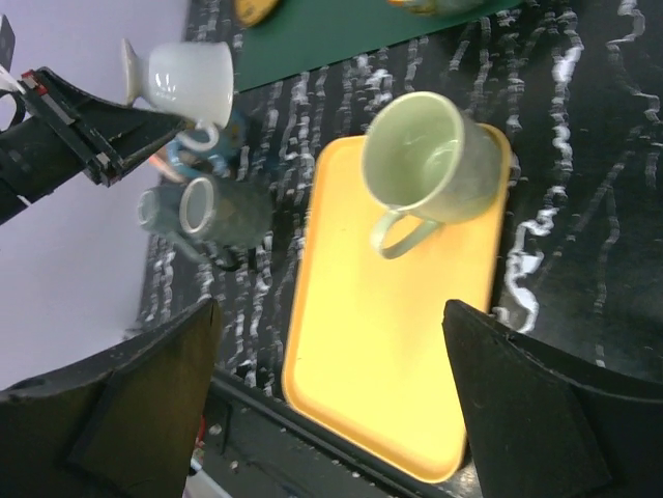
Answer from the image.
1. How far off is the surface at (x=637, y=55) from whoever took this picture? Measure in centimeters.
It's 28 centimeters away.
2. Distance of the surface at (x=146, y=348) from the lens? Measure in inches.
Depth: 4 inches.
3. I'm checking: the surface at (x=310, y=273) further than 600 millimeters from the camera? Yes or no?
No
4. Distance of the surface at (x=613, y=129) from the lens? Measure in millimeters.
About 286 millimeters from the camera.
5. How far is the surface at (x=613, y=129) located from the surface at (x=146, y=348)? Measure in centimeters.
~33 centimeters
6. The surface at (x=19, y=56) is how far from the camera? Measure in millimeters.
Around 656 millimeters.
